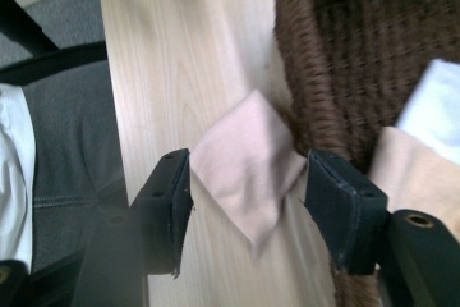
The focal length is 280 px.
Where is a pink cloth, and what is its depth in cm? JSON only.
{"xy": [248, 173], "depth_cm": 21.8}
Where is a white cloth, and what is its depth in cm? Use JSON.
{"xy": [459, 109], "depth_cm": 20.5}
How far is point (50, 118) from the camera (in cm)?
35.4
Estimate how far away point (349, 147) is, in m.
0.225
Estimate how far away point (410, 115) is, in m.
0.210
